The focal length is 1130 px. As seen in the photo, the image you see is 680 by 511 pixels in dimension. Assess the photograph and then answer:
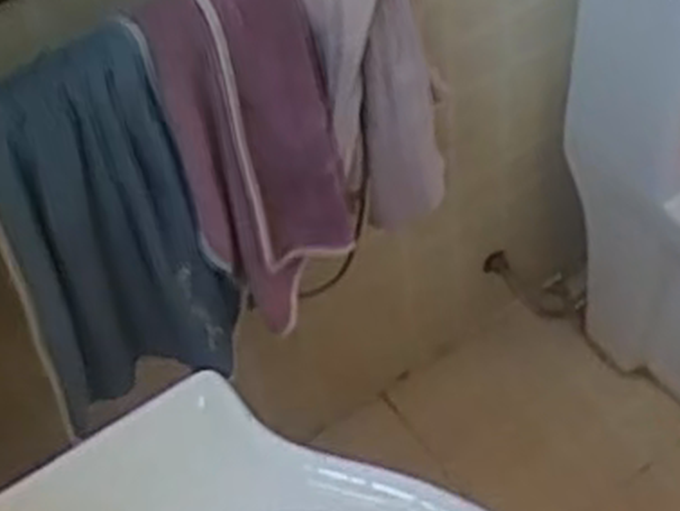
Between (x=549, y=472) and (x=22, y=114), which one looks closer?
(x=22, y=114)

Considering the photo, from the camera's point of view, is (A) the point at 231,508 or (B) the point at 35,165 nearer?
(A) the point at 231,508

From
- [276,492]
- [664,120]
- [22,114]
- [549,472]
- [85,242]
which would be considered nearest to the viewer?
[276,492]

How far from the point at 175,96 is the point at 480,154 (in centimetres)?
52.6

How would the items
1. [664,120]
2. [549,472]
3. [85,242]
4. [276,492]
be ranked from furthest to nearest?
1. [549,472]
2. [664,120]
3. [85,242]
4. [276,492]

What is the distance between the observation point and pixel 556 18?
1.15m

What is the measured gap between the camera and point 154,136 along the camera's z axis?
800 millimetres

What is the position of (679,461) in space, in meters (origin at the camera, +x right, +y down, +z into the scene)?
(0.432, 0.262, 1.430)

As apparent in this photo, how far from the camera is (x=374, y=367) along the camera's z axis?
1.44 metres

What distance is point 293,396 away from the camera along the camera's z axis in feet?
4.66

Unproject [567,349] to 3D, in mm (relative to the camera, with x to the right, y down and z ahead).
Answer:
(304, 126, 1505)

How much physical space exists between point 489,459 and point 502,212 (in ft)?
0.98

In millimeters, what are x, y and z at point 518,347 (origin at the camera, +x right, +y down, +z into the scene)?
(239, 123, 1504)

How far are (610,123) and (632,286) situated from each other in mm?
279

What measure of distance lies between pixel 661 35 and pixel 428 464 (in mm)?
595

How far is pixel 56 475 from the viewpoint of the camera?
65.8 cm

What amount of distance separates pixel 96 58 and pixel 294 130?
166 mm

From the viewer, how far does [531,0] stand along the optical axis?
3.670 ft

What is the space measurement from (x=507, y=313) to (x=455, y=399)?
0.14m

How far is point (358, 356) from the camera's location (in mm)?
1410

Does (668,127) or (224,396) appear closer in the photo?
(224,396)

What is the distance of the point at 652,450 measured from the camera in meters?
1.42

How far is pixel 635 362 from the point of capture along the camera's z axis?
1.44 metres
